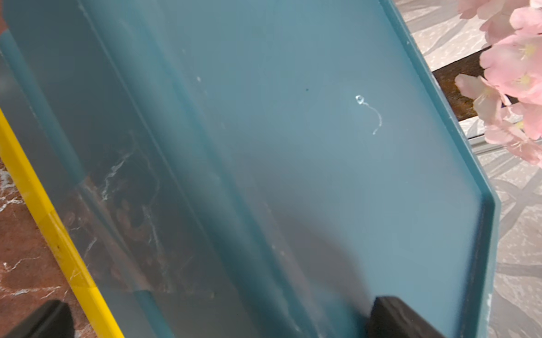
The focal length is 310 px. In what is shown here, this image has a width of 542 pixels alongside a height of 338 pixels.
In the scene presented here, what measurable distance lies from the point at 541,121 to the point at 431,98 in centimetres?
8.6

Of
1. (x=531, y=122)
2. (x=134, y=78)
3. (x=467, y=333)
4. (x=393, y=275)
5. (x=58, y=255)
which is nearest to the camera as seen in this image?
(x=134, y=78)

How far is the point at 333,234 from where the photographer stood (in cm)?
11.0

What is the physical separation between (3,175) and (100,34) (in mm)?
221

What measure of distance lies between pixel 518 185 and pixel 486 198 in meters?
0.668

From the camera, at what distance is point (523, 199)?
2.474ft

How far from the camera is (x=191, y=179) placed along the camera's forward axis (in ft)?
0.229

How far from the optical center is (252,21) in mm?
108

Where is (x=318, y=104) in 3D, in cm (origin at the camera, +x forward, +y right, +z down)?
(12.6, 1.8, -2.4)

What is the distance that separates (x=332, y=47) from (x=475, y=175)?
0.133m

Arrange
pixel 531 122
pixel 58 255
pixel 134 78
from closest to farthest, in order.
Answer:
pixel 134 78, pixel 58 255, pixel 531 122

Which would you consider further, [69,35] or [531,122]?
[531,122]

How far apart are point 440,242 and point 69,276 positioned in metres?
0.240

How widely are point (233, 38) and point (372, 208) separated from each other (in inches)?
3.19

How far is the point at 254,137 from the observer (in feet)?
0.315

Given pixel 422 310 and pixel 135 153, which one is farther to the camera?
pixel 422 310

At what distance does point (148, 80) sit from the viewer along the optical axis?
0.067 meters

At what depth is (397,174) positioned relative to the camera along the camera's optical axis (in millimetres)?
155

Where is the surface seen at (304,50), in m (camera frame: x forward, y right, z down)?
(0.128, 0.013, -0.046)

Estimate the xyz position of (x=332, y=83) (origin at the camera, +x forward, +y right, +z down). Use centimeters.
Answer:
(13.7, 2.5, -3.5)

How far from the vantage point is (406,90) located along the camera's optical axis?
189 millimetres

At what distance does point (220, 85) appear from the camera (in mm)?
91

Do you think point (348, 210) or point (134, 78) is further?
point (348, 210)
